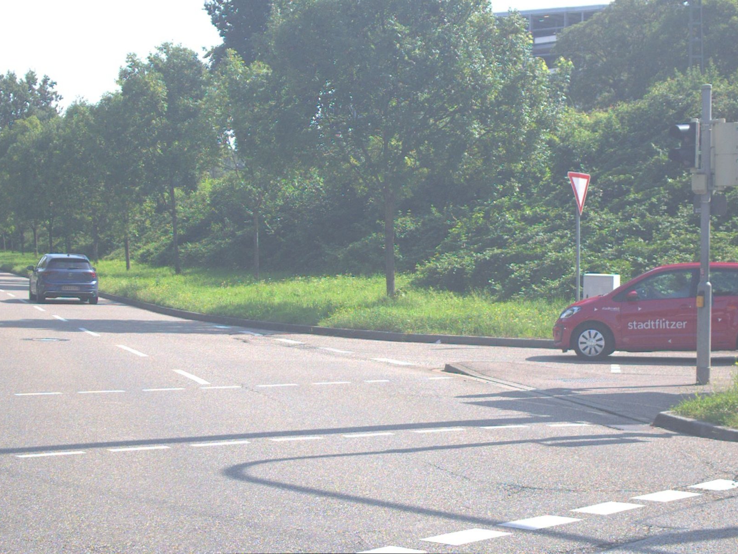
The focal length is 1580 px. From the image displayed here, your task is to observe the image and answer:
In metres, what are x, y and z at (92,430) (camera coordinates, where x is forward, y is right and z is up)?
(13.56, -2.37, -1.32)

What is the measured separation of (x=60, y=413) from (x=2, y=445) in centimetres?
236

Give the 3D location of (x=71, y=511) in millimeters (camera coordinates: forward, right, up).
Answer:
(9311, -1756, -1376)

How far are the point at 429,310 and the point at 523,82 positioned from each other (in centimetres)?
589

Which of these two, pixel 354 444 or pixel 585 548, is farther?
pixel 354 444

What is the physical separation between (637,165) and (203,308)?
11216 millimetres

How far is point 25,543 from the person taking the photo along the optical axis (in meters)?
8.37

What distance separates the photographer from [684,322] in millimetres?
23251

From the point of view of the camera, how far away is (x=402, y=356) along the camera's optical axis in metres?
23.7

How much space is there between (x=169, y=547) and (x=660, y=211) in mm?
28498

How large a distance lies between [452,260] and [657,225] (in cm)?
593

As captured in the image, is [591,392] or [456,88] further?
[456,88]

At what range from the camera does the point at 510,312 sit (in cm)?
2894

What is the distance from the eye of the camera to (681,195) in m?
35.8

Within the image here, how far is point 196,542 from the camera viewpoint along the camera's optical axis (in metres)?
8.33

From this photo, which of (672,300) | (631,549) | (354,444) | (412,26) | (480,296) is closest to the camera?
(631,549)

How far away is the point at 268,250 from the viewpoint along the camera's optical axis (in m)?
50.9

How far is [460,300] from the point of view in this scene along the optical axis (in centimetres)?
3353

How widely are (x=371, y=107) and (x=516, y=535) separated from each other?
25.4m

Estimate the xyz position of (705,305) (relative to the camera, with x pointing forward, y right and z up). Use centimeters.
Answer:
(2315, 490, -42)

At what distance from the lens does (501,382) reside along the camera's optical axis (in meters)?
18.9

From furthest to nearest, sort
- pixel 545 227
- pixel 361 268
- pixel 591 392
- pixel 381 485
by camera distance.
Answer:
pixel 361 268, pixel 545 227, pixel 591 392, pixel 381 485

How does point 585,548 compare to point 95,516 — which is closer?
point 585,548
